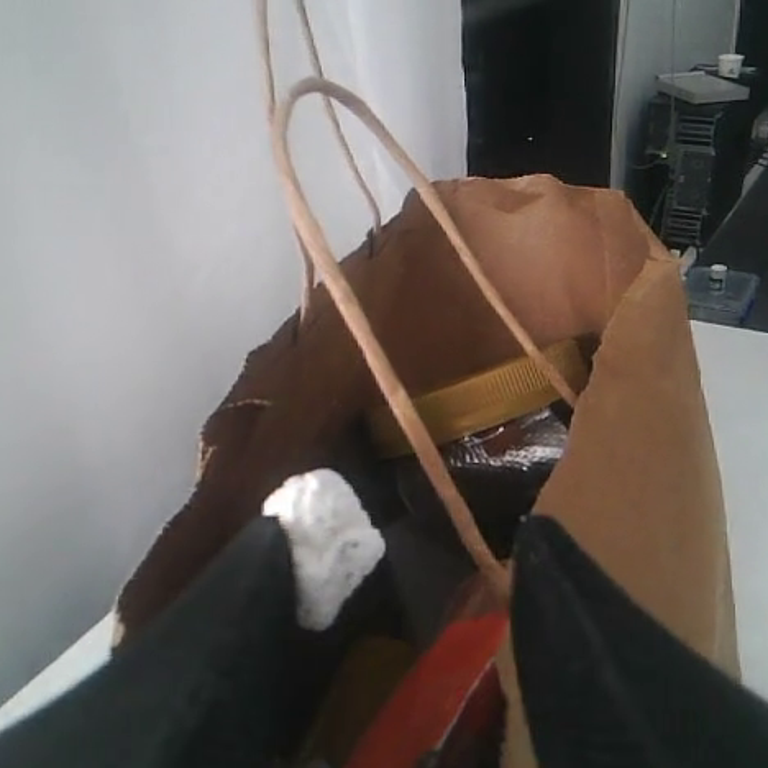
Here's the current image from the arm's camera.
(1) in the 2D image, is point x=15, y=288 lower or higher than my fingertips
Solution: Point x=15, y=288 is higher in the 2D image.
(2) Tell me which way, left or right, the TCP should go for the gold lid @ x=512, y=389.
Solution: right
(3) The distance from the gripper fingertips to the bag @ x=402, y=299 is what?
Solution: 0.225m in a straight line.
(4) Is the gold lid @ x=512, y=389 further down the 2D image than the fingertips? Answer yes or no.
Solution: No.
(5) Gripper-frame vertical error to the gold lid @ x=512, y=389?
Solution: Move the gripper 0.043m down.
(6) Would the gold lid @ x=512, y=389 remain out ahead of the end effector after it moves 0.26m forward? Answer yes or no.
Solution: No.
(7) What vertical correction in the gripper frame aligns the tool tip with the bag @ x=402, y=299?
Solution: It's 0.023m down.
